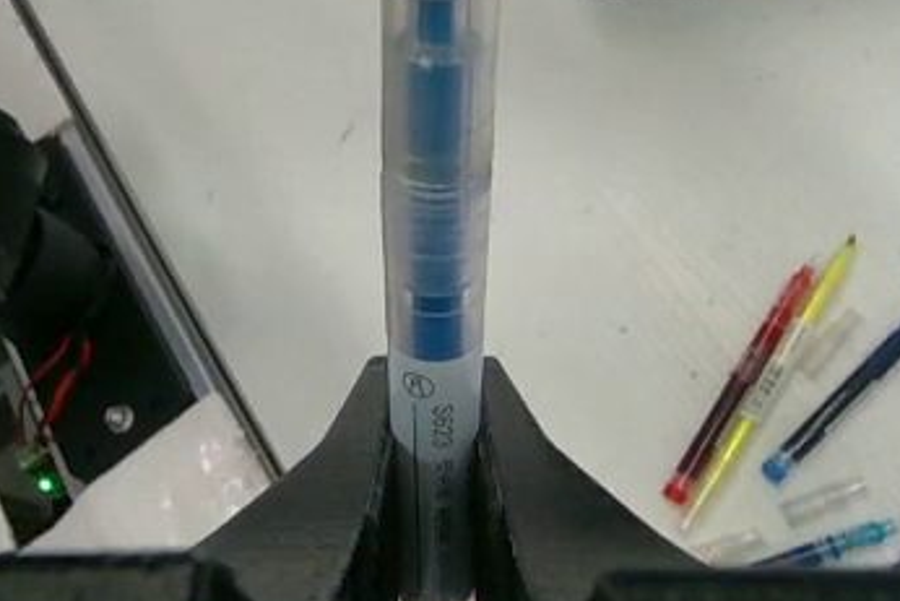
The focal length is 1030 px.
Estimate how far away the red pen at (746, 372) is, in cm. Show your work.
Actual size ≈ 11.8 cm
Opposite edges: (671, 501), (811, 264)
Apparent size = sqrt((811 - 671)^2 + (501 - 264)^2) = 275 px
Distance = focal length * actual size / apparent size = 1030 * 11.8 / 275 = 44.2 cm
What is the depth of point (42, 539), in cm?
49.0
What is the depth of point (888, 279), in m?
0.431
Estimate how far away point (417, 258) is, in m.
0.102
